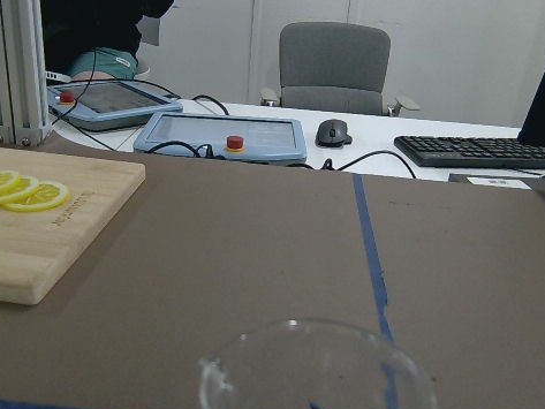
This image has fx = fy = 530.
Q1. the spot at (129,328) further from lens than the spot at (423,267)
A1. Nope.

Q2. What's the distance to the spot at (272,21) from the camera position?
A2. 2.399 m.

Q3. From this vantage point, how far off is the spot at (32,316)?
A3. 0.348 m.

